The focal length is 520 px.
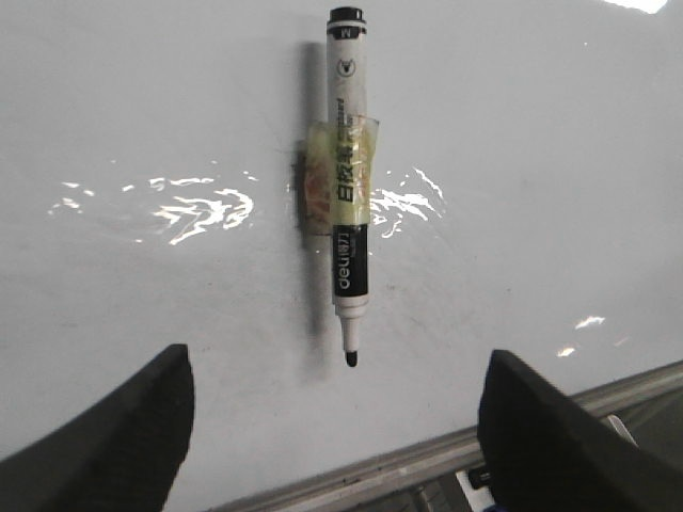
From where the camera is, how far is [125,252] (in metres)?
0.184

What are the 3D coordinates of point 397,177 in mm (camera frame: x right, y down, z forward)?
(25, -26, 235)

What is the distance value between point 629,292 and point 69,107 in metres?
0.317

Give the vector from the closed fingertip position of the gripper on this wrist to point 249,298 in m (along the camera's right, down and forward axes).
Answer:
(-0.036, -0.008, 0.091)

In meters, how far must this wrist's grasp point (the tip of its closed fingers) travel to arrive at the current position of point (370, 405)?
0.131

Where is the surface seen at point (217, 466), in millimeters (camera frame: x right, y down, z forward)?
(-48, 90, 205)

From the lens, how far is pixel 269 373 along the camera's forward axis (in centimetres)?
21.4

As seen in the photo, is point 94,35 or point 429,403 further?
point 429,403

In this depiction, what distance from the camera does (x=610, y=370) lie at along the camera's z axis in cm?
32.5

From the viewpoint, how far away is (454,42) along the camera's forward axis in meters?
0.242

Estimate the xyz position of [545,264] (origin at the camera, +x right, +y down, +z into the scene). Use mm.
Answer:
(111, 16, 287)

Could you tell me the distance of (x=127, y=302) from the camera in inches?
7.30

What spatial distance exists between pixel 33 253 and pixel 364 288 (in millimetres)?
114

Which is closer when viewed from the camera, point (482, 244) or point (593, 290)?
point (482, 244)

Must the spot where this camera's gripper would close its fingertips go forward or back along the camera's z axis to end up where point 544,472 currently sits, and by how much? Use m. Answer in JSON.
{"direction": "back", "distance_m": 0.030}

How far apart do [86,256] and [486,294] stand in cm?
18.3

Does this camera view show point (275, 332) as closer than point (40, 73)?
No

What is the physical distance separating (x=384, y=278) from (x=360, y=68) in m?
0.092

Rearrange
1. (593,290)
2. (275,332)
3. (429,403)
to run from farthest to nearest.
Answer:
(593,290)
(429,403)
(275,332)

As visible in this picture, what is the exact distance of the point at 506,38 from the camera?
0.841 feet

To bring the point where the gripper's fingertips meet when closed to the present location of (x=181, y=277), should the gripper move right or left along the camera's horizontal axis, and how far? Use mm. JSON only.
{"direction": "left", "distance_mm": 59}

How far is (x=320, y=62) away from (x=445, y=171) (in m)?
0.077

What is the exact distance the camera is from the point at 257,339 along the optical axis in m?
0.211

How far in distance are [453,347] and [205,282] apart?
0.128 metres

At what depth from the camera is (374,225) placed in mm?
232

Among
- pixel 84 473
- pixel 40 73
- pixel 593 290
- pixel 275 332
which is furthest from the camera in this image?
pixel 593 290

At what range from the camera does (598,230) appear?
30.6cm
